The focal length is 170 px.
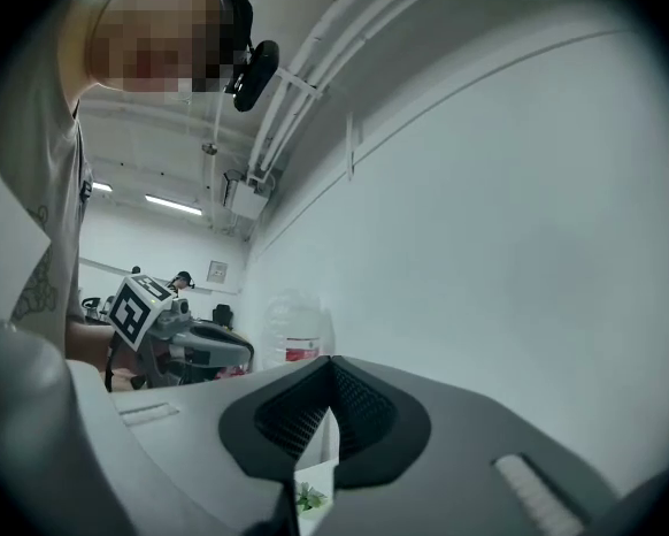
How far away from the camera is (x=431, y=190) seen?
0.505 metres

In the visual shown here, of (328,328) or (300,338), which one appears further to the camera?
(328,328)

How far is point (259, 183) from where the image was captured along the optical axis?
2.208 meters

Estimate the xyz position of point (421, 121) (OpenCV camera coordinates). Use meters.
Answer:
(0.370, -0.634, 0.576)

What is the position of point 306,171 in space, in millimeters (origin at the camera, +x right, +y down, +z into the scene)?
(-290, -993, 1664)

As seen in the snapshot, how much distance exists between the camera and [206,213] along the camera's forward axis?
320.0 centimetres

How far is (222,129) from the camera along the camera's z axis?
1.696 meters

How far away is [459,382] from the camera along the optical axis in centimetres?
32.1

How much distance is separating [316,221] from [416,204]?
761 mm

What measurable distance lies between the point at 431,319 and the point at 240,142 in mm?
2844

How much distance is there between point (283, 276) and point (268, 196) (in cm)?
150.7

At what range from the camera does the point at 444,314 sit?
0.405 m

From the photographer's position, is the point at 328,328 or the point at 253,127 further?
the point at 253,127

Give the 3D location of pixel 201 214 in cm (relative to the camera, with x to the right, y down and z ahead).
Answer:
(-250.9, -102.8, 277.2)

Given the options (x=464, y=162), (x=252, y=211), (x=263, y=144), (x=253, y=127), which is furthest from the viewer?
(x=252, y=211)

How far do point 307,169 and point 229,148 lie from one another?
1400 mm

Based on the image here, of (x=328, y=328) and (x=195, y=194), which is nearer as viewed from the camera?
(x=328, y=328)

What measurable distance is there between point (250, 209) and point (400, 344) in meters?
2.905

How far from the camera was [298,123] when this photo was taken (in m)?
1.197

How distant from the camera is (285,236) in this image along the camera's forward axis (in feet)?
5.669

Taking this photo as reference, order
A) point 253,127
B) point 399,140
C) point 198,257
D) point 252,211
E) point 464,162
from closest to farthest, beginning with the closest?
point 464,162 < point 399,140 < point 253,127 < point 252,211 < point 198,257

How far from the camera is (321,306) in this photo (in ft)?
2.688

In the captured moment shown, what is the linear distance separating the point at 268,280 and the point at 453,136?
195.6 cm
